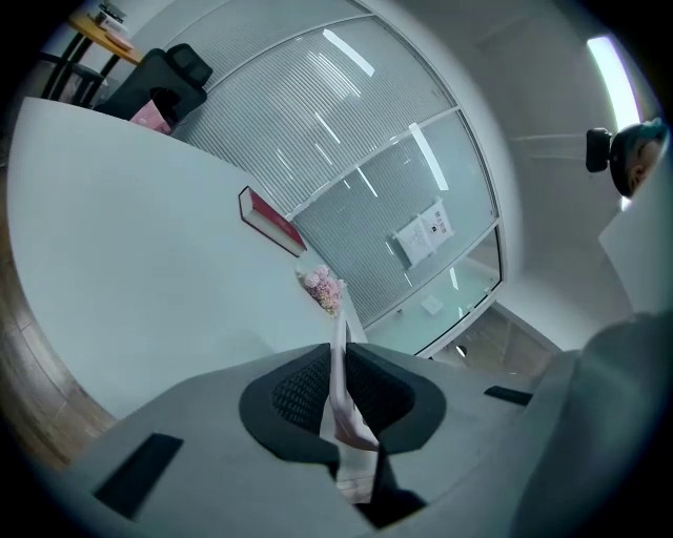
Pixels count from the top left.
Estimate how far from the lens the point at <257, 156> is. 78.6 centimeters.
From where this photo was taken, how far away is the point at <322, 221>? Estimated at 101.3 centimeters.
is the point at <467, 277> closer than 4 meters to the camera yes
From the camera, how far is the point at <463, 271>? Looks like 204.6 centimeters.
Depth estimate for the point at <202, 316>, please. About 14.9 centimeters from the camera.
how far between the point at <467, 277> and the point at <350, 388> roughly 269.1 centimeters
